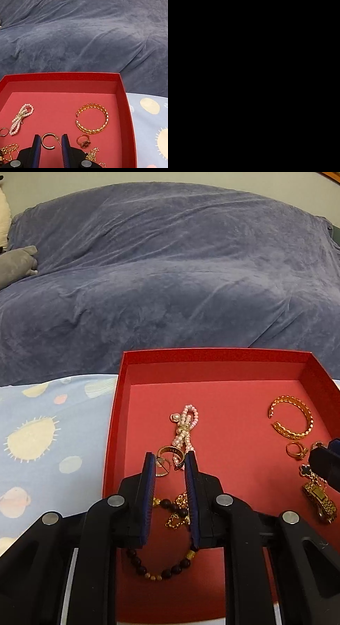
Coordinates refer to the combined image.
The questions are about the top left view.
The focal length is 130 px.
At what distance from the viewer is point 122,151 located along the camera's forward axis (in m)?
0.168

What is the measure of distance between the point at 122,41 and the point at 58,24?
0.405 meters

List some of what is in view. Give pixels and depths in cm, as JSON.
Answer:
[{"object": "red tray", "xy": [127, 115], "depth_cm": 17.5}]

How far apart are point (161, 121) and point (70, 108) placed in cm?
18.3

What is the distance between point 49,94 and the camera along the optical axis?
0.271m

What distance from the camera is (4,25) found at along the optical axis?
3.285ft

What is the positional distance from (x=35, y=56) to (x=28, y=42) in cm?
8.7

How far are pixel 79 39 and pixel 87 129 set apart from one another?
20.79 inches

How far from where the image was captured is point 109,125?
0.691ft

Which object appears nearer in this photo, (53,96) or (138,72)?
(53,96)

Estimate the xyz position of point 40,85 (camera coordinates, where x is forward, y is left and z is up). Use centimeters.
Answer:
(26.6, 8.9, -0.2)

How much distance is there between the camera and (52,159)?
164mm

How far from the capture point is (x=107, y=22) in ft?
2.521

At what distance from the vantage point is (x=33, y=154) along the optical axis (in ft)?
0.254

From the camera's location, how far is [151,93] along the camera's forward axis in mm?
675

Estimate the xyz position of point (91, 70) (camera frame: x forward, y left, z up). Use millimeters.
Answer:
(673, -41, 70)

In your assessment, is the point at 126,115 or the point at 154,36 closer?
the point at 126,115

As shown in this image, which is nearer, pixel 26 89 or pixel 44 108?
pixel 44 108
